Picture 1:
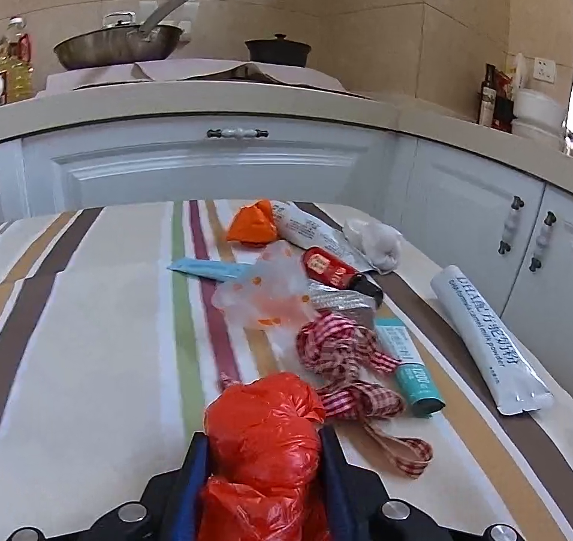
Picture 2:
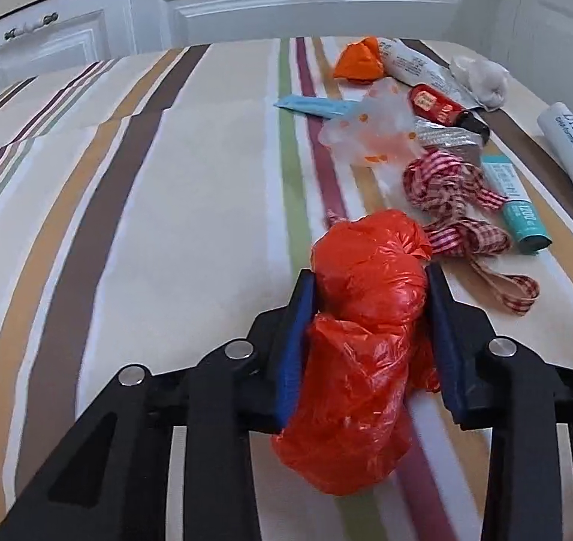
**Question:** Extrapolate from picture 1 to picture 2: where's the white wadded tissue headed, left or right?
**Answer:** right

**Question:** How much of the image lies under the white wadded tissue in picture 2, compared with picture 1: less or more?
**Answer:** more

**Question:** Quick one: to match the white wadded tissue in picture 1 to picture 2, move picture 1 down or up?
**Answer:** up

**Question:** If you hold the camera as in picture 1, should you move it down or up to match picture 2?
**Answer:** down

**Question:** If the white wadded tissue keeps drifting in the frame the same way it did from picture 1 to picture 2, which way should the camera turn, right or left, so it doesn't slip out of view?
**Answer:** right

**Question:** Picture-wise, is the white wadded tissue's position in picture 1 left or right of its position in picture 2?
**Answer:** left

